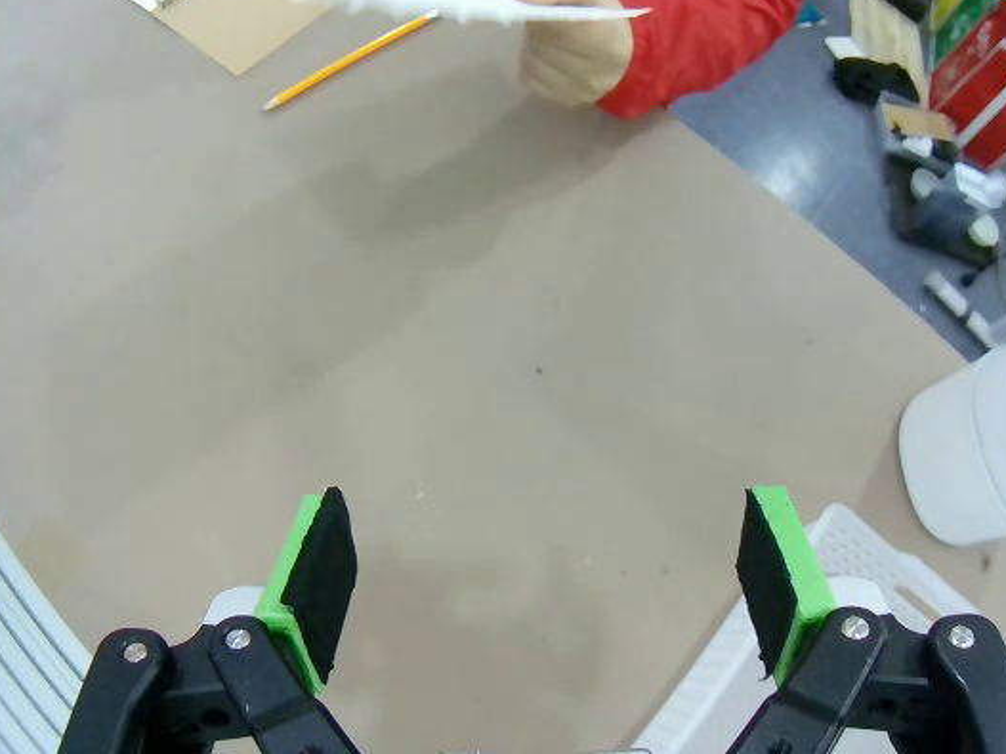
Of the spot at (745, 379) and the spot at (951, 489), the spot at (951, 489) is higher.
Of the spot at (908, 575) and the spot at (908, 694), the spot at (908, 694) is higher.
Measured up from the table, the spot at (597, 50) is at 122 mm.
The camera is 428 mm above the table.
